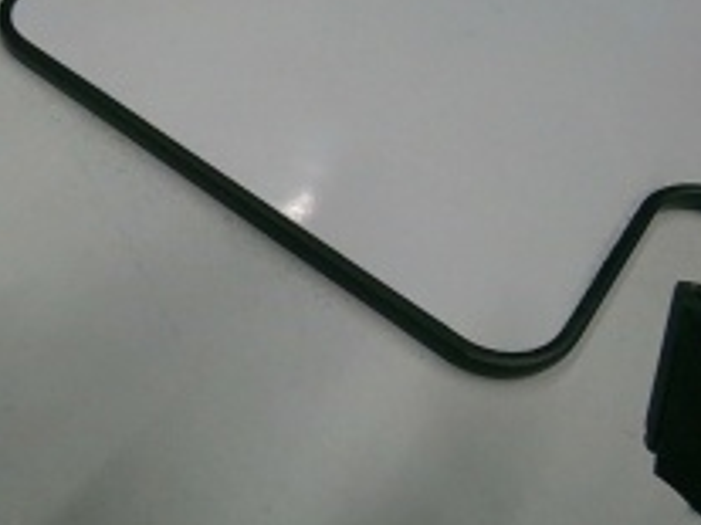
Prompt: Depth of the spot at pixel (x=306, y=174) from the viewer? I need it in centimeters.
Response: roughly 16.8 cm

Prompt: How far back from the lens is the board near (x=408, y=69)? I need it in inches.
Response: roughly 7.8 in

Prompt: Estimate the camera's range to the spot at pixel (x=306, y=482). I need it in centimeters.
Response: roughly 12.8 cm

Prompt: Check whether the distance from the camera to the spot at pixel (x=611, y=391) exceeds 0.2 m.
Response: nope

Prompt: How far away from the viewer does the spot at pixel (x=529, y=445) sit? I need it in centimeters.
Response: roughly 14.4 cm

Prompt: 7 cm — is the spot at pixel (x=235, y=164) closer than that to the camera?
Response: nope

